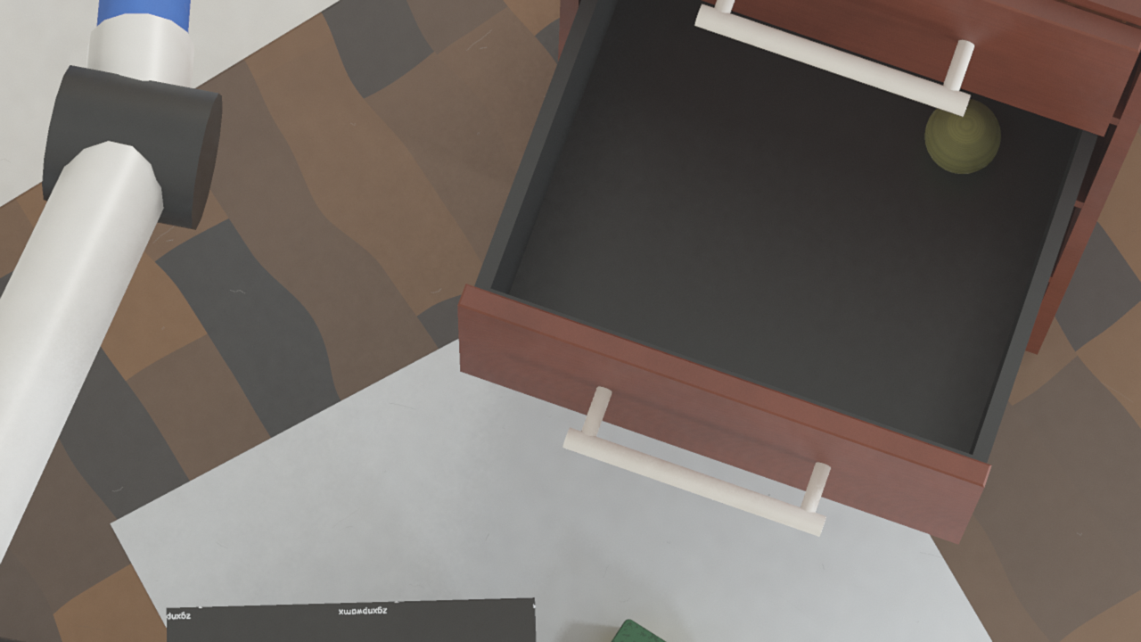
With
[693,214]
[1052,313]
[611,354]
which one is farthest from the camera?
[1052,313]

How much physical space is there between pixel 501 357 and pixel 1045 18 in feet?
1.153

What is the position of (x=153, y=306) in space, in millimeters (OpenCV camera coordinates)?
(-247, -9, 2673)

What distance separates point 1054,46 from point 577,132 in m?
0.333

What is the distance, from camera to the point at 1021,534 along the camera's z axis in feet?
8.676

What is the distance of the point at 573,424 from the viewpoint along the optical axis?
2658 mm

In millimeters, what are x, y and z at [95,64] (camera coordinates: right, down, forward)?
(-259, -140, 2464)

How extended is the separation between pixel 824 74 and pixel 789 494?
341mm

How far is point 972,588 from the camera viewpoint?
2.636 meters

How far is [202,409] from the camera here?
8.718 feet

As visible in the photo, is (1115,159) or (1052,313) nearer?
(1115,159)

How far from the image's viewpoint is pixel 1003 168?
2387 mm

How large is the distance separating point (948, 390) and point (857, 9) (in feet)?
0.837

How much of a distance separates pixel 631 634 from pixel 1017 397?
0.902 feet

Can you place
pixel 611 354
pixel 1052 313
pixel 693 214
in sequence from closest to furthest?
pixel 611 354, pixel 693 214, pixel 1052 313

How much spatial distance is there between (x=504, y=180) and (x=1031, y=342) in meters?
0.328

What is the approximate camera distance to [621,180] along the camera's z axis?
2.382 meters

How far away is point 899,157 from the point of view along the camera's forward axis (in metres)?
2.388

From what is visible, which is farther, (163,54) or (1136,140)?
(1136,140)

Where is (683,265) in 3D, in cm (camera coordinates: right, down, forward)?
(5.9, -2.9, 237.0)

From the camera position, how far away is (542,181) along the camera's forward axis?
2335mm

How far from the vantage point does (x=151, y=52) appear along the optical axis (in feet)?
8.066
